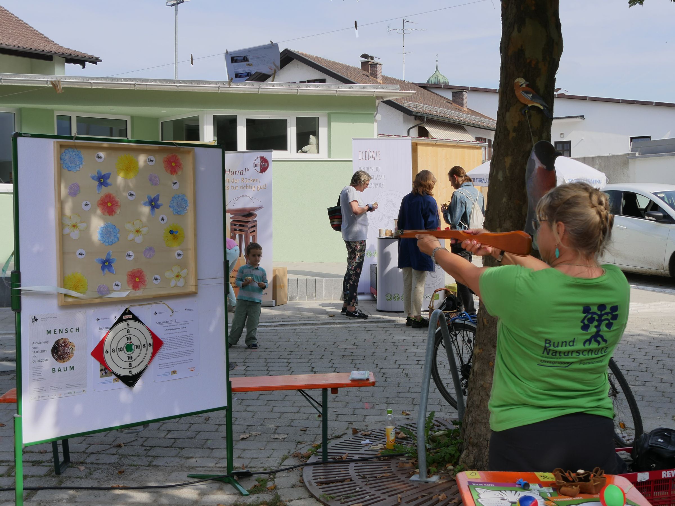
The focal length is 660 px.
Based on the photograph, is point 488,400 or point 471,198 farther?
point 471,198

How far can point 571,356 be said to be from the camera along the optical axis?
2205 millimetres

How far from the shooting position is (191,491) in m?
4.04

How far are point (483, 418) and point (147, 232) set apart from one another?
2.24m

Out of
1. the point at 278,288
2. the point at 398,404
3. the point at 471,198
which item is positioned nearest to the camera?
the point at 398,404

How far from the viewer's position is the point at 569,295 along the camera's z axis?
215 cm

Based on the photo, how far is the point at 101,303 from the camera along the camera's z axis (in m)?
3.83

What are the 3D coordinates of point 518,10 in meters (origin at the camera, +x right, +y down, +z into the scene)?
(0.99, -1.33, 3.63)

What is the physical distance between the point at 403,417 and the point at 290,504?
1629 millimetres

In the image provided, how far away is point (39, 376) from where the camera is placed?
3.63 meters

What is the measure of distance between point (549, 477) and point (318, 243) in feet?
41.5

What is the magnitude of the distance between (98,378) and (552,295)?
274 cm

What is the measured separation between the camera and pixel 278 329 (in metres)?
8.94

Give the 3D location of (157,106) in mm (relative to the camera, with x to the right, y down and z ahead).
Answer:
(-3806, -3094, 13992)

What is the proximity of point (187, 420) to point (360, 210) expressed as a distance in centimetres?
455

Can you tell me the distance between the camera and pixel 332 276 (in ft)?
40.8

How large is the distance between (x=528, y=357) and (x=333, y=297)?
913 centimetres

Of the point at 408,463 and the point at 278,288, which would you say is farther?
the point at 278,288

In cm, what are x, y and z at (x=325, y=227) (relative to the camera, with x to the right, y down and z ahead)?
(-26, -56, 1465)

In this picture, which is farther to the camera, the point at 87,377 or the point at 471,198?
the point at 471,198

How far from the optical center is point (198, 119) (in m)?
14.4

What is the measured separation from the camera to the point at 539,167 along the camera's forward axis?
3422 mm

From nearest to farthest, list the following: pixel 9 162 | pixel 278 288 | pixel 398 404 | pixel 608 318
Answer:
pixel 608 318, pixel 398 404, pixel 278 288, pixel 9 162
